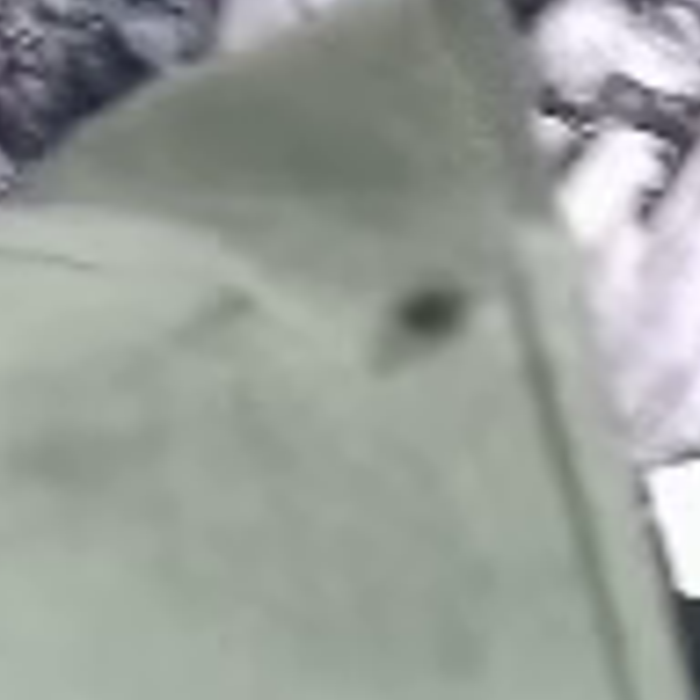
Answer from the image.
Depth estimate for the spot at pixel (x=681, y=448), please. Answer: 292 mm.
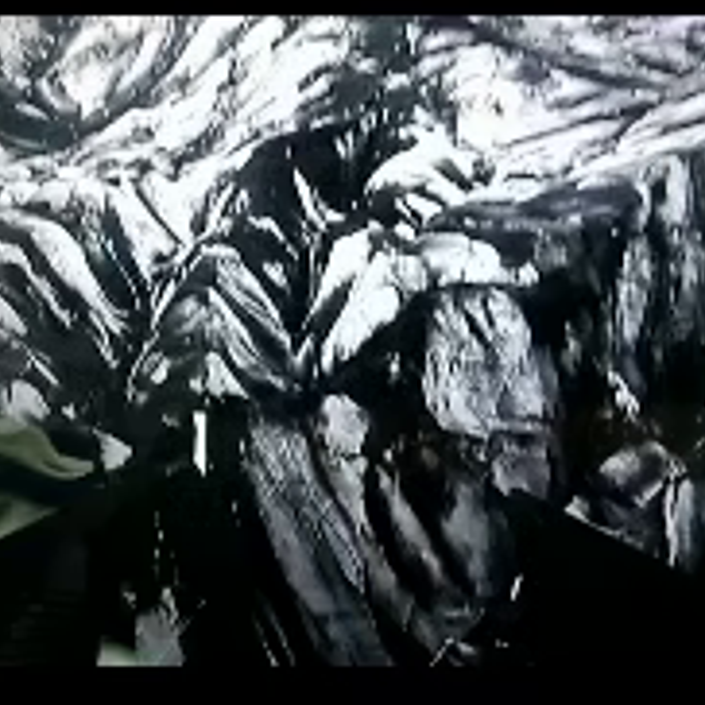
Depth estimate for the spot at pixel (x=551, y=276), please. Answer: 470 mm.
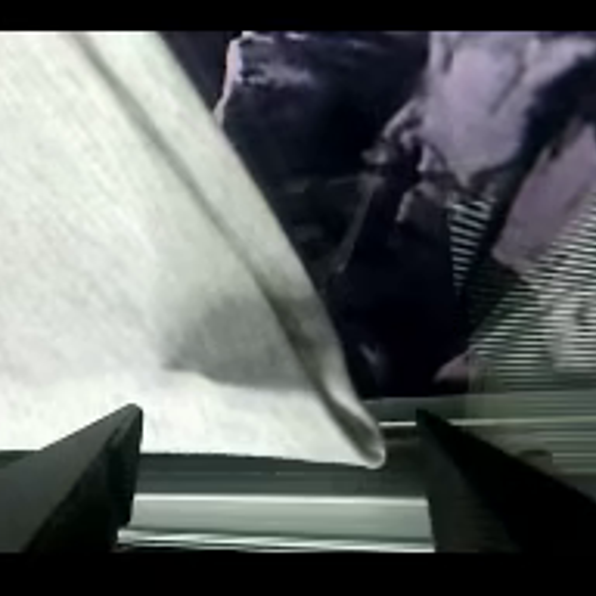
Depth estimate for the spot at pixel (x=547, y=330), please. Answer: 161 mm.
